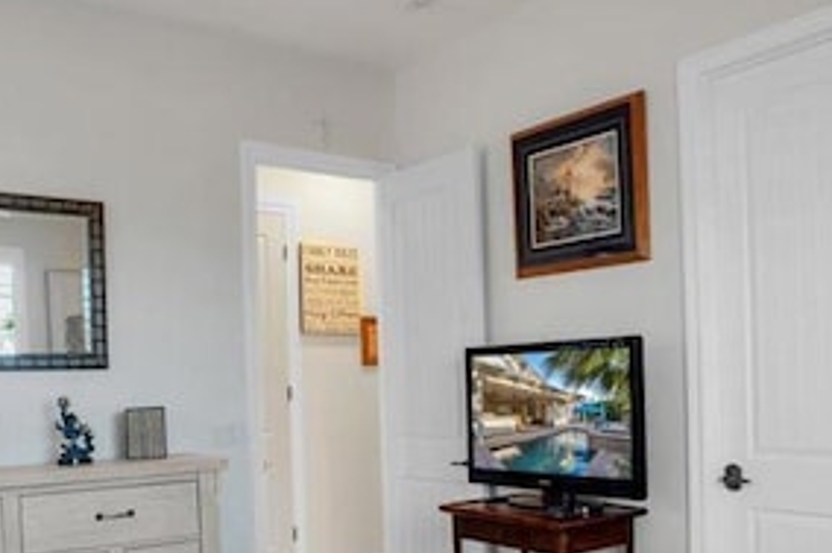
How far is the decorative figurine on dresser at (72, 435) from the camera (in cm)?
342.0
